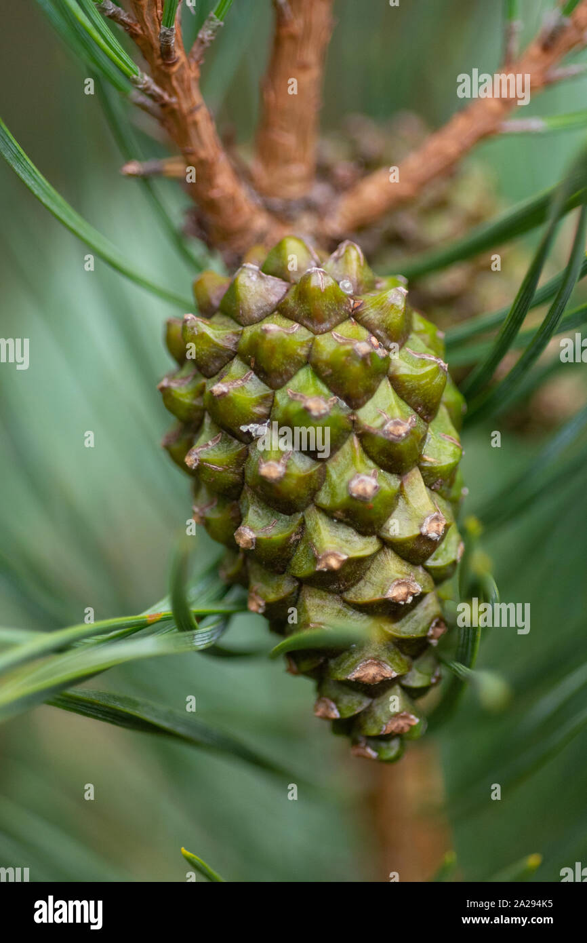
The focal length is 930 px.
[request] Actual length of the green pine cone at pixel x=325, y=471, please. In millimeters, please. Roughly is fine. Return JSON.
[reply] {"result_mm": 48}
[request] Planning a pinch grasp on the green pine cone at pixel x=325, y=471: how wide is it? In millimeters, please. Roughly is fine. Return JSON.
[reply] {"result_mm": 25}
